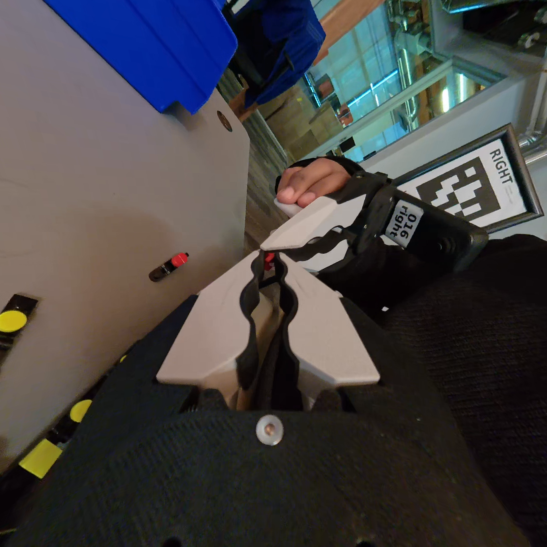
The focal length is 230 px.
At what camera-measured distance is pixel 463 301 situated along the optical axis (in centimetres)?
25.3

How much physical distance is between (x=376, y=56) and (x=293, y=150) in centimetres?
275.6

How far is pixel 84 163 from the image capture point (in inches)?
5.77

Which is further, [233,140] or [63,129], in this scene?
[233,140]

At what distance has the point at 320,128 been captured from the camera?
408.1cm

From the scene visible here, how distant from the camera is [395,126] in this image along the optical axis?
4200mm

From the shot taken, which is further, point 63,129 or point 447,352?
point 447,352

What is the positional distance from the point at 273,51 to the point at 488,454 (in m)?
2.498

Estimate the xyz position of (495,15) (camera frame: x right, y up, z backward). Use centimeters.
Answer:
(250.0, 290.1, -258.4)

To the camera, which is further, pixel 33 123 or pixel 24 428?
pixel 33 123

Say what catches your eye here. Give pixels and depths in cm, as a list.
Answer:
- grey table (118, 192): 16.0 cm

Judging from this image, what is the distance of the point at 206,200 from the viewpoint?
0.248m

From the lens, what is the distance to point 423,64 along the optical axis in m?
4.005

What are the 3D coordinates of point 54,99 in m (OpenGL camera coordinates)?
(-0.139, 0.111, -0.146)

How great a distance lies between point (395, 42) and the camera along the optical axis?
4565 mm

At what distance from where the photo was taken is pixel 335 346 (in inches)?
2.91

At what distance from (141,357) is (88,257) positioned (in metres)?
0.092

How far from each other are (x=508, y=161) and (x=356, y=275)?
56.2 cm
